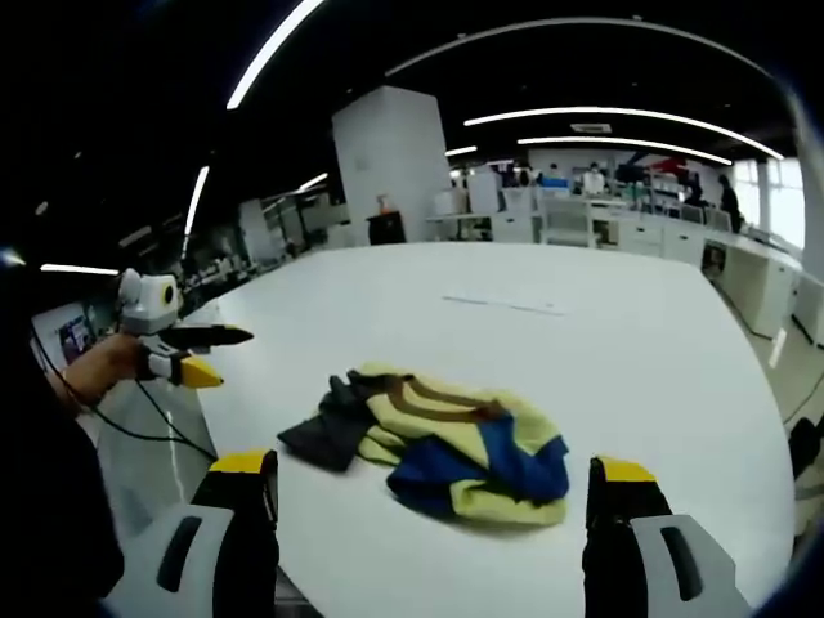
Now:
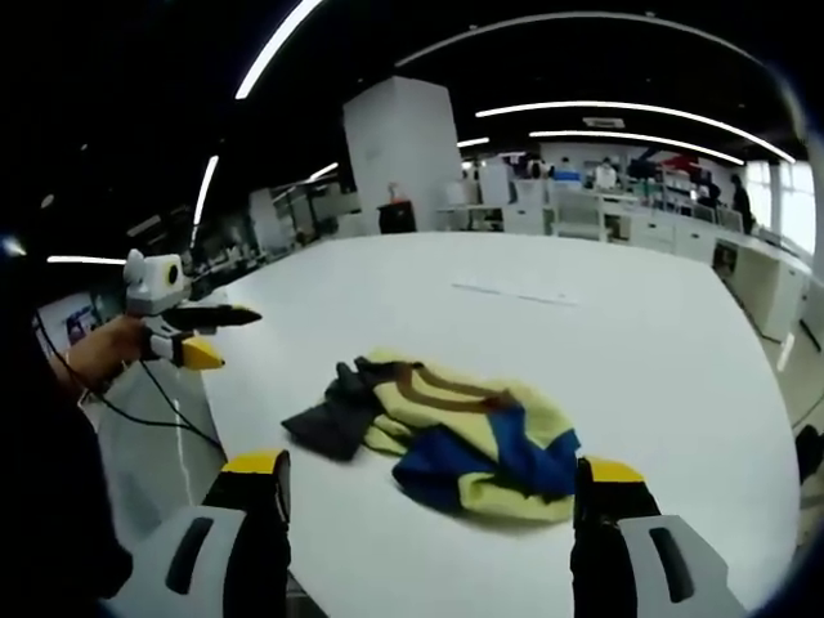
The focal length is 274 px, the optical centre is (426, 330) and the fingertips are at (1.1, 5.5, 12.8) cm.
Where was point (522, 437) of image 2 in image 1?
[511, 445]
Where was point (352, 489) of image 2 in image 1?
[346, 498]
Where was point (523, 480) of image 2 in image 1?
[513, 486]
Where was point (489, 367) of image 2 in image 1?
[480, 377]
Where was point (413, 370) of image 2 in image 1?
[405, 382]
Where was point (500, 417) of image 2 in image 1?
[489, 426]
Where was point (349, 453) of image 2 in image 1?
[344, 464]
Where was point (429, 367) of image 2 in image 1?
[420, 379]
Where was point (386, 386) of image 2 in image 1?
[379, 398]
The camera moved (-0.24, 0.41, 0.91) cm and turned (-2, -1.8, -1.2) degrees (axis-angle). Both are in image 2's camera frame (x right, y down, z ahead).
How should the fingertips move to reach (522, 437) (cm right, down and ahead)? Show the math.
In image 1: (511, 445)
Lens distortion: small
Without the rotation = (511, 445) rotated by (2, 1.8, 1.2) degrees = (517, 437)
Shift in x = 517 - 522 = -5 px, too small to triangulate
Estimated depth ≈ 21.4 cm
Right of the camera ≈ 8.3 cm
Down from the camera ≈ 9.3 cm
Offset = (right, down, depth) - fingertips = (8.3, 9.3, 21.4) - (1.1, 5.5, 12.8) = (7.2, 3.8, 8.6) cm
Between the fingers? no
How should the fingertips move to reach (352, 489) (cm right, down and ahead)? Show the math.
In image 1: (346, 498)
Lens distortion: too large to triangulate
Estimated depth ≈ 23.5 cm
Right of the camera ≈ -7.5 cm
Down from the camera ≈ 16.1 cm
Offset = (right, down, depth) - fingertips = (-7.5, 16.1, 23.5) - (1.1, 5.5, 12.8) = (-8.6, 10.6, 10.7) cm
Between the fingers? no
